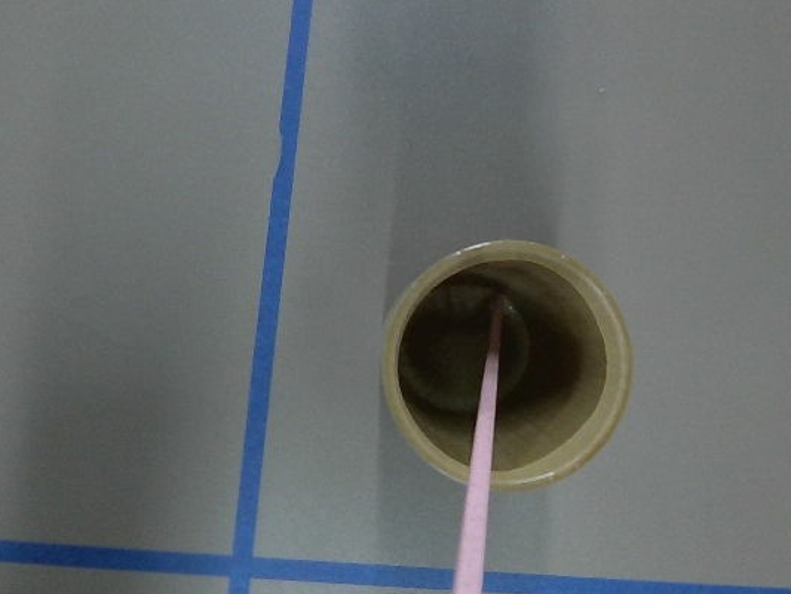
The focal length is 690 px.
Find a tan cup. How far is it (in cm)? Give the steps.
Pixel: (592, 363)
Endpoints: (383, 365), (631, 365)
Size in the image = 631 − 383 = 248 px
True size ≈ 8.0 cm
Depth = focal length × true size ÷ size in the image = 690 × 8.0 ÷ 248 = 22.3 cm
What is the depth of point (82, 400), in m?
0.335
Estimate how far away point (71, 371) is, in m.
0.336
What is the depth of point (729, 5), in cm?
37.3
